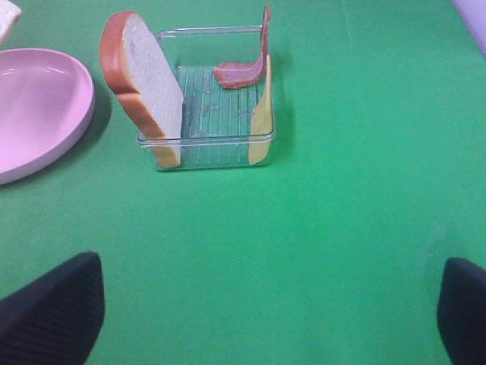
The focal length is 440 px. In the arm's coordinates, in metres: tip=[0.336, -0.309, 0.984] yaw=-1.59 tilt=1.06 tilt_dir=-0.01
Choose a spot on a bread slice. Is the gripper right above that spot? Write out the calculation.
Bread slice: at (137, 73)
Where the gripper would land: below the picture
Offset right in the picture ≈ -0.117 m
Offset up in the picture ≈ 0.266 m
Picture right, in the arm's axes = (cos(yaw), sin(yaw)) = (cos(-1.59), sin(-1.59)) = (-0.019, -1.000)
Picture up, in the arm's axes = (-sin(yaw), cos(yaw)) = (1.000, -0.019)
Move = offset right × picture right + offset up × picture up = -0.117 × (-0.019, -1.000) + 0.266 × (1.000, -0.019) = (0.268, 0.112) m
New position = tip + move = (0.336, -0.309) + (0.268, 0.112) = (0.604, -0.197) m
Distance to move = √(0.268² + 0.112²) = 0.290 m
Lined up (within 0.02 m)? 0.290 ≥ 0.02, so no
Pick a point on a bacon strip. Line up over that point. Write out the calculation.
Bacon strip: at (232, 74)
Where the gripper would land: below the picture
Offset right in the picture ≈ -0.046 m
Offset up in the picture ≈ 0.384 m
Picture right, in the arm's axes = (cos(yaw), sin(yaw)) = (cos(-1.59), sin(-1.59)) = (-0.019, -1.000)
Picture up, in the arm's axes = (-sin(yaw), cos(yaw)) = (1.000, -0.019)
Move = offset right × picture right + offset up × picture up = -0.046 × (-0.019, -1.000) + 0.384 × (1.000, -0.019) = (0.385, 0.039) m
New position = tip + move = (0.336, -0.309) + (0.385, 0.039) = (0.721, -0.270) m
Distance to move = √(0.385² + 0.039²) = 0.387 m
Lined up before moving (within 0.02 m)? 0.387 ≥ 0.02, so no
